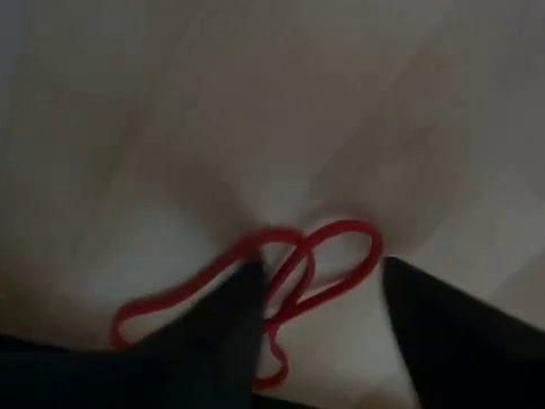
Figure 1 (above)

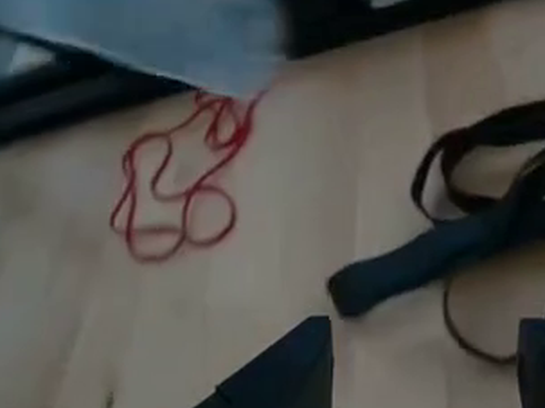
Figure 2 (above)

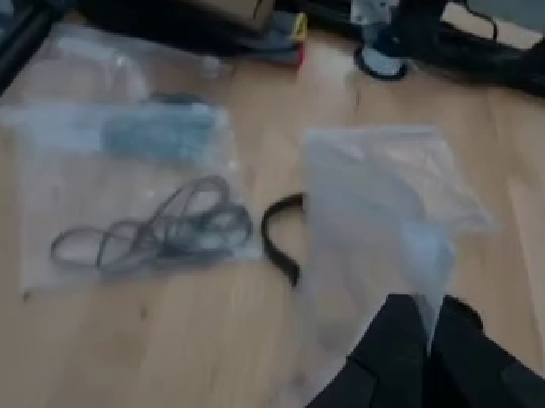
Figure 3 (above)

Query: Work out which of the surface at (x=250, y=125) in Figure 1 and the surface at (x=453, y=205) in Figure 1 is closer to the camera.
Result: The surface at (x=250, y=125) in Figure 1 is closer to the camera.
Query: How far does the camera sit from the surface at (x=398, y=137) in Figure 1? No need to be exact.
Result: Depth: 9 centimeters.
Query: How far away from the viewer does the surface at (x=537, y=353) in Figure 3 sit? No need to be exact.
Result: The surface at (x=537, y=353) in Figure 3 sits about 38 centimeters away.
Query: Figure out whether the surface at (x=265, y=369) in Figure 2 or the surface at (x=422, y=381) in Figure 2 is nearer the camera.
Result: That's the surface at (x=265, y=369) in Figure 2.
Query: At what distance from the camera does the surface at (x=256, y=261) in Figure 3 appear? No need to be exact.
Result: Maybe 40 centimeters.
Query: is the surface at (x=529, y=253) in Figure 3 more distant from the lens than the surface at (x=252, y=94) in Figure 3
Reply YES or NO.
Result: NO
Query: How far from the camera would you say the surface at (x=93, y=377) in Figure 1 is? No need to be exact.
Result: About 4 centimeters from the camera.
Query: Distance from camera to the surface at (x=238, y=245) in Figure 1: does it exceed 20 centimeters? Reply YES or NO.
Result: NO
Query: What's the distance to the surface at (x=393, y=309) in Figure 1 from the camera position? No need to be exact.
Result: The surface at (x=393, y=309) in Figure 1 sits about 10 centimeters away.
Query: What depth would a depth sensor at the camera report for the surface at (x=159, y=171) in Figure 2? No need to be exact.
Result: Depth: 42 centimeters.
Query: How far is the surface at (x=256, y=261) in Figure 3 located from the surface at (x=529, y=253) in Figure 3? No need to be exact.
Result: About 26 centimeters apart.
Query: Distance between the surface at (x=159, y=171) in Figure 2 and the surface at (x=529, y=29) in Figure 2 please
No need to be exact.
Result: The distance is about 26 centimeters.
